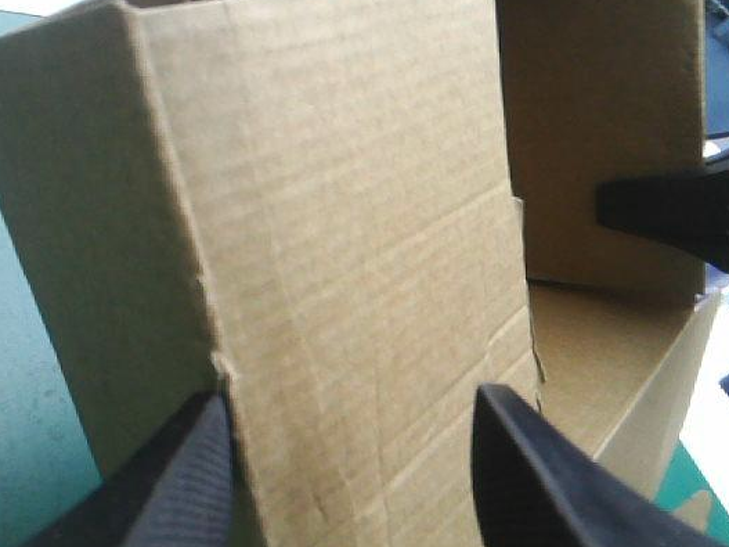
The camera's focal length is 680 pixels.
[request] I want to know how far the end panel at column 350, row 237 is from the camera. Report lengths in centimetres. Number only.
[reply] 13.8
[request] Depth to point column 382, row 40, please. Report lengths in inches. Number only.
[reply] 5.6
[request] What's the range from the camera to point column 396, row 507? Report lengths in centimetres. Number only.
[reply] 15.5
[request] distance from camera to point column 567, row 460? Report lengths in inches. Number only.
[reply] 3.6
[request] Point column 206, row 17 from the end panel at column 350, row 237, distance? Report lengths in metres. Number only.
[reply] 0.050
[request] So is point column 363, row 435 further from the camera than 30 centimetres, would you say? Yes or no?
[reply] No.
